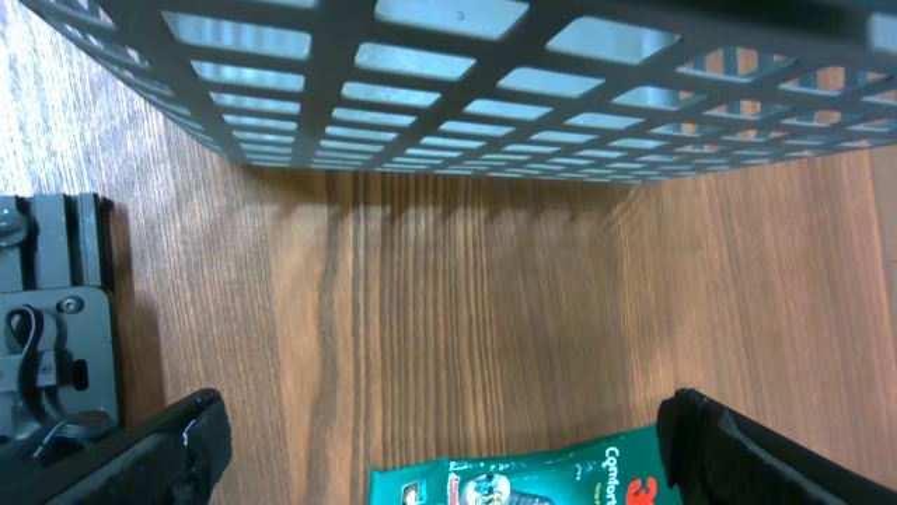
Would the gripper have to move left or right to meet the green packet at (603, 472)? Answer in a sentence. The lateral correction needed for the green packet at (603, 472) is to the right.
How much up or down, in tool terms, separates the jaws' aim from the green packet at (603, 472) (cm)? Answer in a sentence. Looking through the wrist camera, the vertical separation between the gripper's forward line and the green packet at (603, 472) is 22.8 cm down.
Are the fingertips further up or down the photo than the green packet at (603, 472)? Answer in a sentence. The fingertips are further up in the photo.
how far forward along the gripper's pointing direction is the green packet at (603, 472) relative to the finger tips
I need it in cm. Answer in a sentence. Projected onto the approach axis, the distance from the fingertips to the green packet at (603, 472) comes to 16.5 cm.
